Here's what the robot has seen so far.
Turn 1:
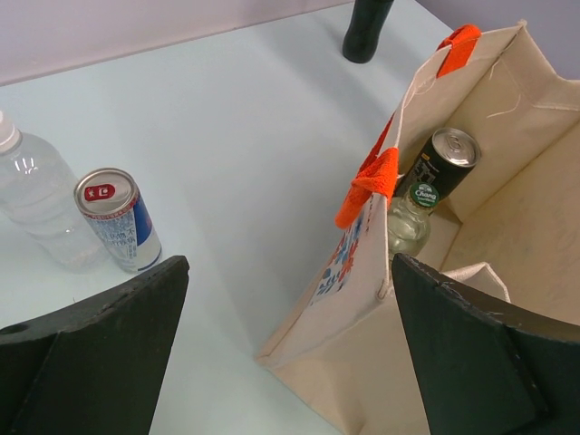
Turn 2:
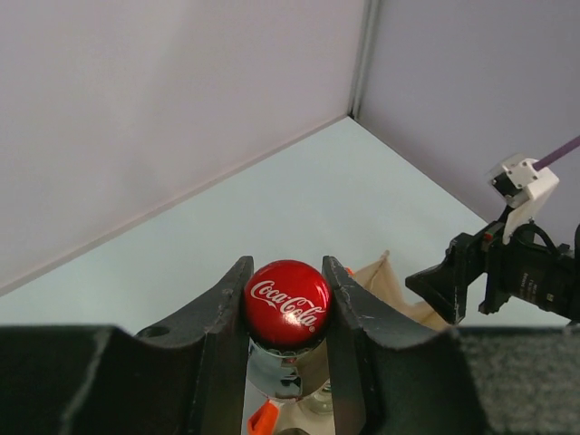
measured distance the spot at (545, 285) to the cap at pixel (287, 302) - 32 cm
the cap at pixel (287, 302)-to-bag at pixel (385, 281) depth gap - 38 cm
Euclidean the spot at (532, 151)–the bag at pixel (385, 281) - 48 cm
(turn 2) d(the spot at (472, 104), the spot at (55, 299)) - 95 cm
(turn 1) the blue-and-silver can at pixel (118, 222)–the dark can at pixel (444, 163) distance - 33 cm
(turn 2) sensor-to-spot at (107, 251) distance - 76 cm
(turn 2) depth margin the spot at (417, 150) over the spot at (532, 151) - 24 cm
